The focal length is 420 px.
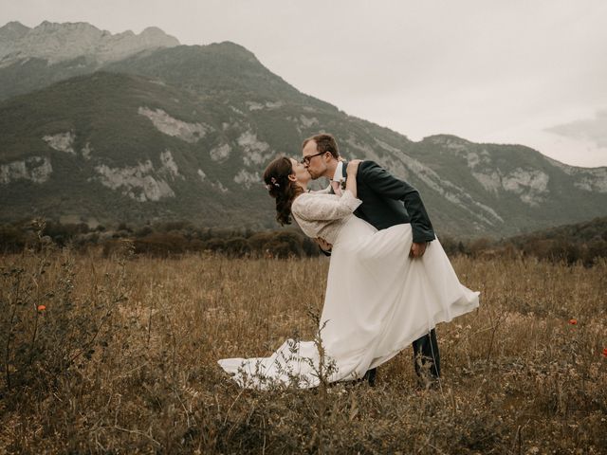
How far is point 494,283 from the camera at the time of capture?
848cm

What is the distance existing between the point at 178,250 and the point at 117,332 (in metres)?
11.4

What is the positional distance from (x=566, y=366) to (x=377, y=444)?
2189mm

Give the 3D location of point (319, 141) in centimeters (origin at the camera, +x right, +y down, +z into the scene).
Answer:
(14, -79, 383)

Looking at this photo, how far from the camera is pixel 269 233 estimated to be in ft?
64.4

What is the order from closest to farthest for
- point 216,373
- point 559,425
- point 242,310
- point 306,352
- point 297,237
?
point 559,425
point 216,373
point 306,352
point 242,310
point 297,237

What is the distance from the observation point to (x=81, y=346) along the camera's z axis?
11.2 feet

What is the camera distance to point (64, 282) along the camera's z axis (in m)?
3.23

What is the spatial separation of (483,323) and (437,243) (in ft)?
8.04

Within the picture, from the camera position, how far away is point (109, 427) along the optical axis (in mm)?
2496

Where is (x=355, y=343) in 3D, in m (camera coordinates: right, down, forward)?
(0.44, 0.99, 3.58)

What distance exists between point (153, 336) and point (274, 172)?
2.08m

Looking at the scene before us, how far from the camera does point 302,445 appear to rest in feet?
7.45

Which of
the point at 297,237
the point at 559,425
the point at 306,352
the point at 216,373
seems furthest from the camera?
the point at 297,237

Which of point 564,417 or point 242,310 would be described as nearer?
point 564,417

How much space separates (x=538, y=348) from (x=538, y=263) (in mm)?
6909

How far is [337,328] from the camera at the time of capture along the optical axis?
371 centimetres

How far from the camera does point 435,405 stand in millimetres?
2969

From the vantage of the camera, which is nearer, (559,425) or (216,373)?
(559,425)

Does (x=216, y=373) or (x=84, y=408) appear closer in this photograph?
(x=84, y=408)

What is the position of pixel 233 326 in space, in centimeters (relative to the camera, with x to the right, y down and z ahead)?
(-86, 122, 514)

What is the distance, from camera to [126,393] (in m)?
3.25

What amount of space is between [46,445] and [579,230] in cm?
3192
